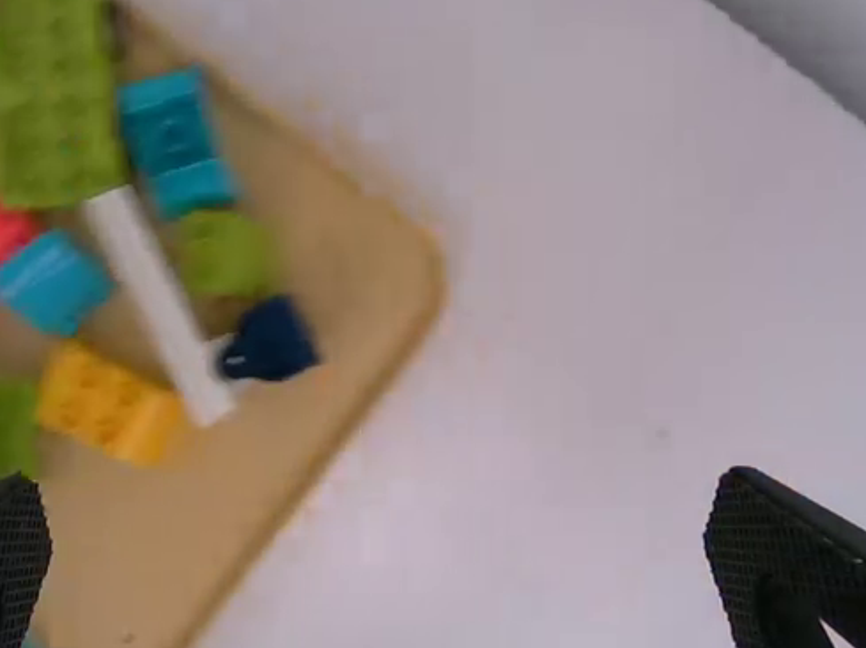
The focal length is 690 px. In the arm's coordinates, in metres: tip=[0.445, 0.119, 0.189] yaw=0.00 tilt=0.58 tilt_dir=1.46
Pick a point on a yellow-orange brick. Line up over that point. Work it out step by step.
Yellow-orange brick: pixel (110, 402)
Where the gripper would land: (345, 398)
Error right in the image ≈ -0.096 m
Error up in the image ≈ 0.000 m
Image right, in the arm's axes = (cos(yaw), sin(yaw)) = (cos(0.00), sin(0.00)) = (1.000, 0.000)
Image up, in the arm's axes = (-sin(yaw), cos(yaw)) = (0.000, 1.000)
Move = error right · image right + error up · image up = -0.096 · (1.000, 0.000) + 0.000 · (0.000, 1.000) = (-0.096, 0.000) m
Target = tip + move = (0.445, 0.119) + (-0.096, 0.000) = (0.349, 0.119) m
Distance to move = √((-0.096)² + 0.000²) = 0.096 m
Lined up before moving (within 0.02 m)? 0.096 ≥ 0.02, so no
